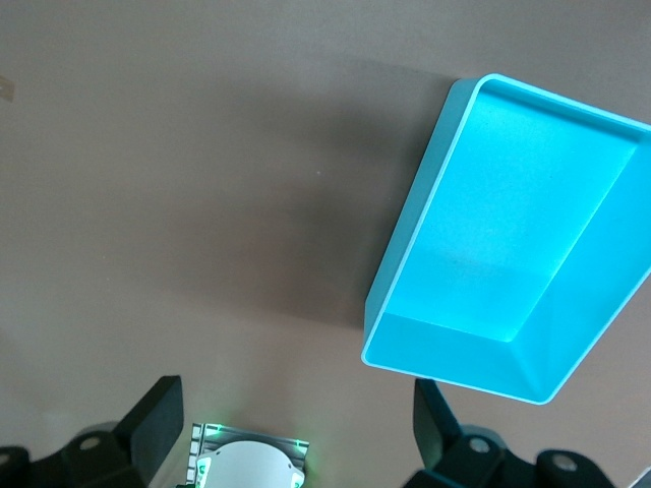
Query: Looking at the gripper, is the turquoise bin near (519,251) off to its left or its right?
Result: right
Query: How far is the turquoise bin near (519,251) from me, looking through this camera in inches?
Result: 19 in
Query: In the robot's wrist image, does the tool tip move up or down to aim at the turquoise bin near (519,251)?
Result: up
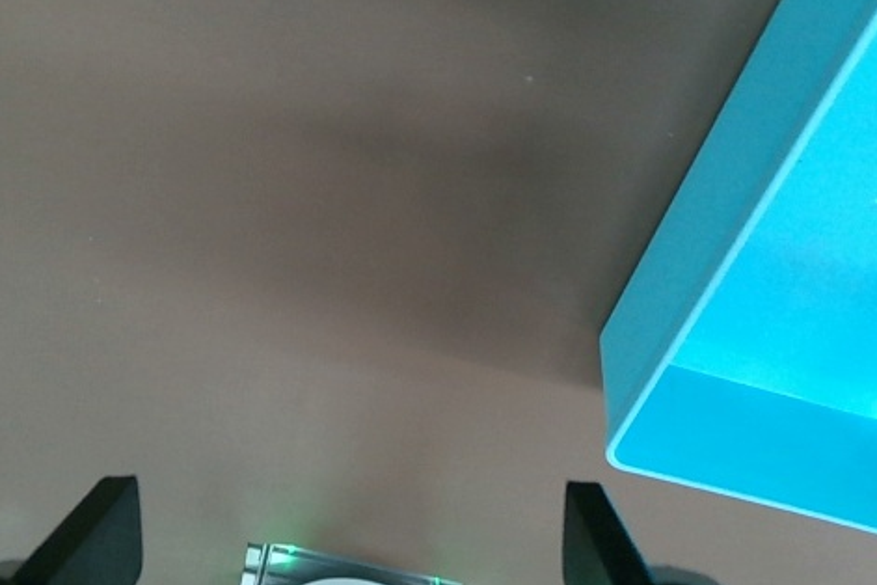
Query: Looking at the gripper, is the turquoise bin near (801,332) off to its left or its right?
Result: right
Query: How far is the turquoise bin near (801,332) from me, looking through this camera in inches?
Result: 19 in
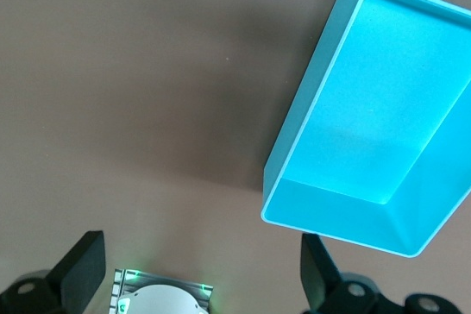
Query: Looking at the gripper, is the turquoise bin near (390,135) off to its left or its right?
Result: right
Query: How far is the turquoise bin near (390,135) from me, looking through this camera in inches?
Result: 20 in
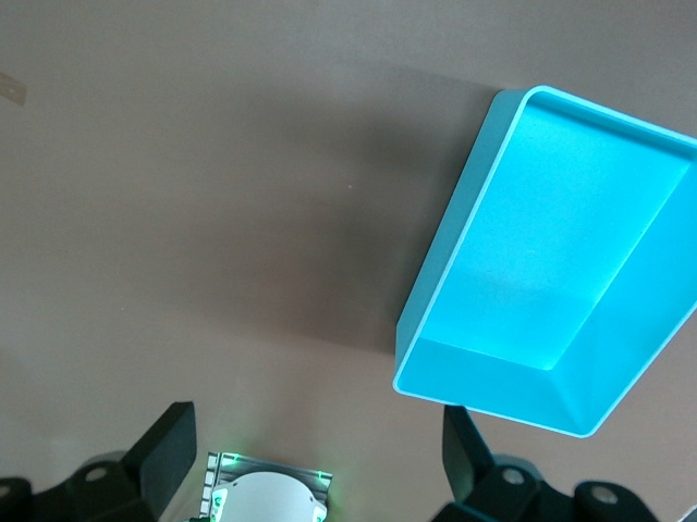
Query: Looking at the gripper, is the turquoise bin near (555,285) off to its left or its right?
Result: right
Query: How far is the turquoise bin near (555,285) from me, looking through this camera in inches?
Result: 20 in
